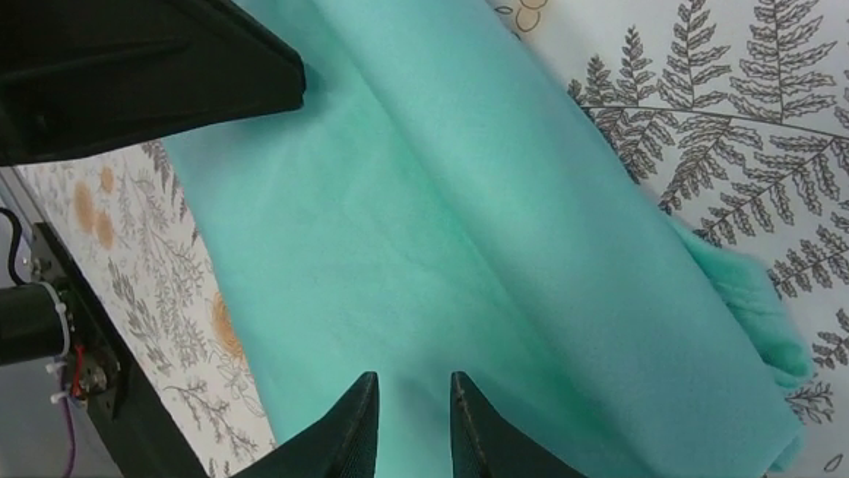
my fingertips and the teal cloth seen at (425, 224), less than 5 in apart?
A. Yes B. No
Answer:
A
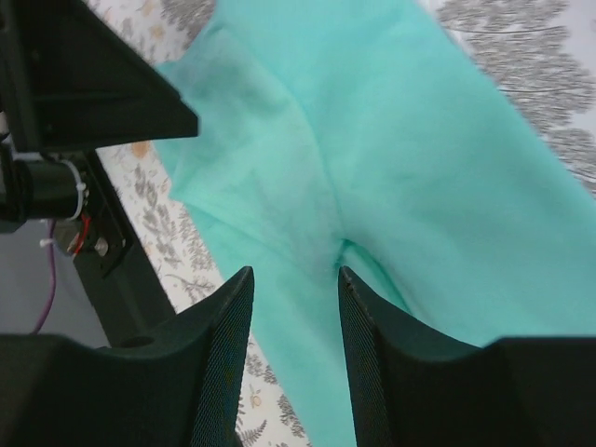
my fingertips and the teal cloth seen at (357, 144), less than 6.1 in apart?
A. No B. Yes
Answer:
B
